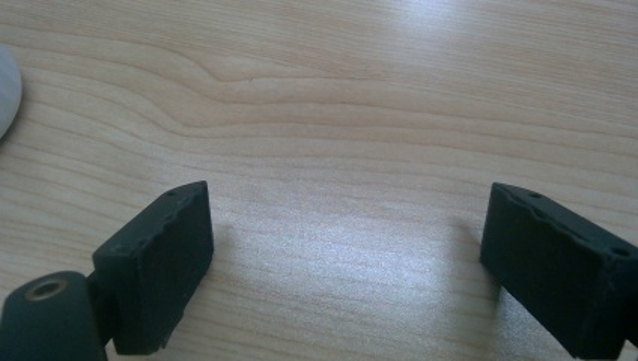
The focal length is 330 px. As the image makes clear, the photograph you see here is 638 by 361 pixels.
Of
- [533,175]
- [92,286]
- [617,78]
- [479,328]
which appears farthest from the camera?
[617,78]

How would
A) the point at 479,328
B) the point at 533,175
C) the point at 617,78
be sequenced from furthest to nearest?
the point at 617,78 > the point at 533,175 > the point at 479,328

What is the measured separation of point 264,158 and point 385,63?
6.9cm

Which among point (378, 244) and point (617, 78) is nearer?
point (378, 244)

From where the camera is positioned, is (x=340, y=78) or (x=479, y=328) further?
(x=340, y=78)

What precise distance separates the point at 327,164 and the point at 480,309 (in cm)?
6.8

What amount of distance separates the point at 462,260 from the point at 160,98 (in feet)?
0.42

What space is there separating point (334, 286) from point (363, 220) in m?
0.02

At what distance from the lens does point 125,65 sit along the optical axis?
0.14 meters

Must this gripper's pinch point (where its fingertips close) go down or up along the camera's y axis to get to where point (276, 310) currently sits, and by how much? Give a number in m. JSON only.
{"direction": "down", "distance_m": 0.032}

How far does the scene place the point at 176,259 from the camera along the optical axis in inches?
2.77

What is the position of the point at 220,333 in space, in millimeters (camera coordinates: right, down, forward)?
(-28, 44, 94)

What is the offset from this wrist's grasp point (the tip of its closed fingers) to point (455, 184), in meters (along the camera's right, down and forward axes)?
(0.040, -0.005, 0.005)

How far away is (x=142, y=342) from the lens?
0.06 meters

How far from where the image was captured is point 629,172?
0.12 meters

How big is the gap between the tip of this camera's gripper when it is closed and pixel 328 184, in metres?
0.008

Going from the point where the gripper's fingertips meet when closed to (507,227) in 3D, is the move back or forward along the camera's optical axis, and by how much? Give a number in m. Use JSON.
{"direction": "back", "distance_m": 0.032}

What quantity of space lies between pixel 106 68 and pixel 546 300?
6.86 inches

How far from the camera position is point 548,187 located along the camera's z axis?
117 millimetres

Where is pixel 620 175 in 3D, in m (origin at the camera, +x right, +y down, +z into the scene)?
(0.112, -0.002, 0.120)

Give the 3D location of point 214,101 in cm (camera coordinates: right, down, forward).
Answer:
(-4.2, -3.2, 13.2)

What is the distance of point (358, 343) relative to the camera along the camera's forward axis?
0.305 feet

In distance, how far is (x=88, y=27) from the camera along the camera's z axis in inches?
5.99

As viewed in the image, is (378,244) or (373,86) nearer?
(378,244)

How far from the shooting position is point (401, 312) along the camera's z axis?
9.7 cm

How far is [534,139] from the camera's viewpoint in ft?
0.42

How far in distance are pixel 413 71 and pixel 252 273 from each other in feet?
0.35
